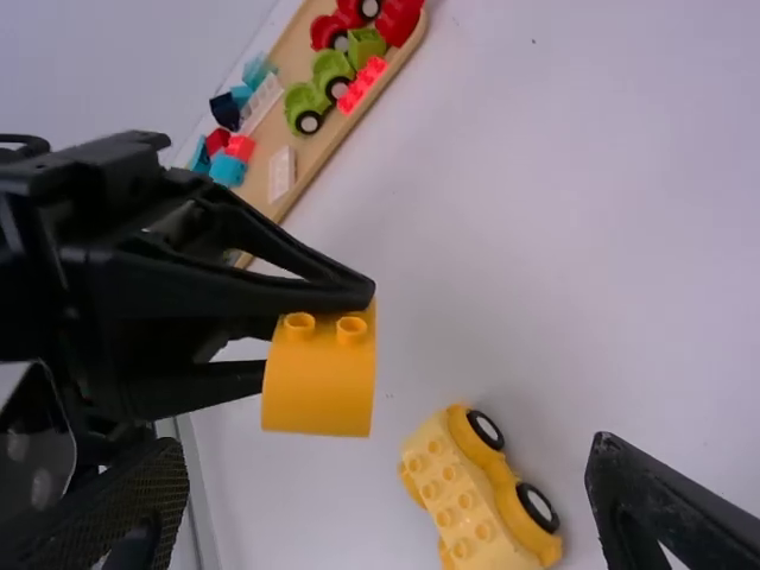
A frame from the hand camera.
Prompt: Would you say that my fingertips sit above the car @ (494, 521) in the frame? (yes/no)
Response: yes

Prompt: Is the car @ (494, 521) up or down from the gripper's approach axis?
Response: down

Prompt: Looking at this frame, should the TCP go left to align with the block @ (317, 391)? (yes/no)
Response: yes

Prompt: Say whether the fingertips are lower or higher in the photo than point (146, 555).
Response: higher

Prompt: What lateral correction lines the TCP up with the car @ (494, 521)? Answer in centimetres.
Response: right by 5.3 centimetres

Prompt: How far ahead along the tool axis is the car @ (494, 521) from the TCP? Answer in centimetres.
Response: 8.1 centimetres

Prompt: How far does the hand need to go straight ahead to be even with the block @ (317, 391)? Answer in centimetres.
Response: 3.8 centimetres

